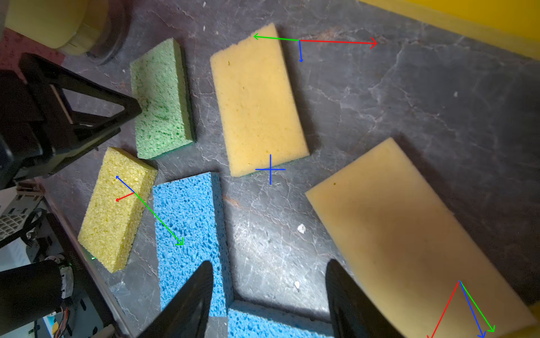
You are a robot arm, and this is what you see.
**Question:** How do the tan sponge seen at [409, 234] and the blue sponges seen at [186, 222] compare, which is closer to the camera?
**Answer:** the tan sponge

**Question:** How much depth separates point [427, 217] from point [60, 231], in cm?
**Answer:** 15.7 centimetres

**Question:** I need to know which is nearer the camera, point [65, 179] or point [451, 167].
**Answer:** point [451, 167]

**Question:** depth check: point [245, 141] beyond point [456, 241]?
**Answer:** yep

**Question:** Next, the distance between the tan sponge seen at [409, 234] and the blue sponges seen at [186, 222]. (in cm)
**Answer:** 18.3 centimetres

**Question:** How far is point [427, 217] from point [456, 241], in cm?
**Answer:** 1.8 centimetres

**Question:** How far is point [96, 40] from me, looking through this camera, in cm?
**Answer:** 25.3 centimetres

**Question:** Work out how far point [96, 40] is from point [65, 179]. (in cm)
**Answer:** 19.8 centimetres

